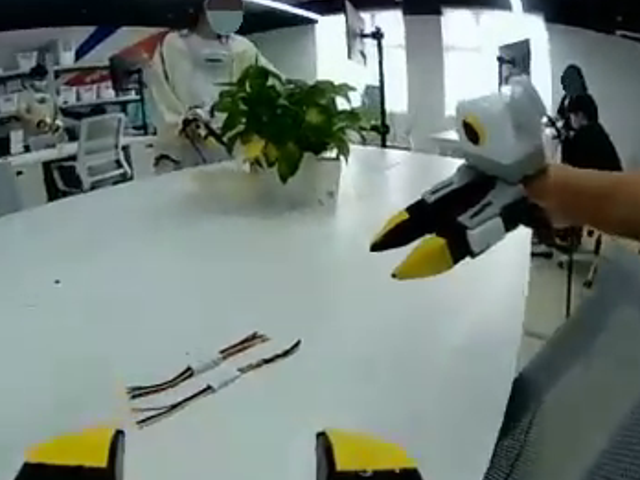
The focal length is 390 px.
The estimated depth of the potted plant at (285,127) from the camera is 81 centimetres.
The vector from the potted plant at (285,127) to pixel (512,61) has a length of 264 centimetres.
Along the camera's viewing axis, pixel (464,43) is 464 centimetres out.
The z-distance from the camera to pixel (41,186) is 246 centimetres.
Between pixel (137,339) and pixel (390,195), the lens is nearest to pixel (137,339).
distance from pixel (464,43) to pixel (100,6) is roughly 524 centimetres
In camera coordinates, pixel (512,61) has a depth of 255 centimetres.
